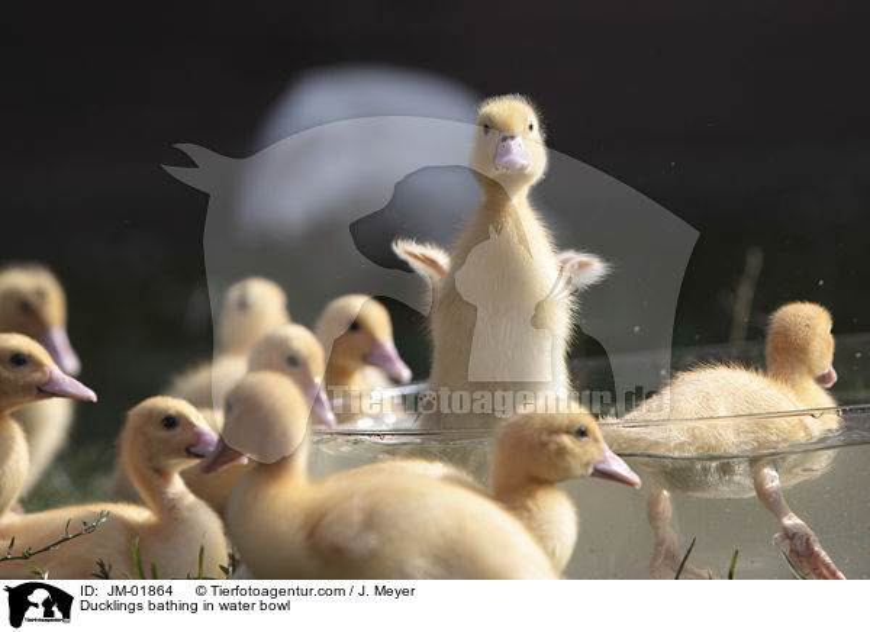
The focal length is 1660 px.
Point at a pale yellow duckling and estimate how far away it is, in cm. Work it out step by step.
Location: (355, 508)
Endpoints: (213, 455), (553, 577)
Apparent size = √((553 - 213)² + (577 - 455)²) = 361 px
True size ≈ 16.0 cm
Distance from the camera = focal length × true size / apparent size = 1660 × 16.0 / 361 = 73.6 cm
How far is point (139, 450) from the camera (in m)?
0.986
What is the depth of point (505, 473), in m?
0.785
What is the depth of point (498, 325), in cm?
91.7
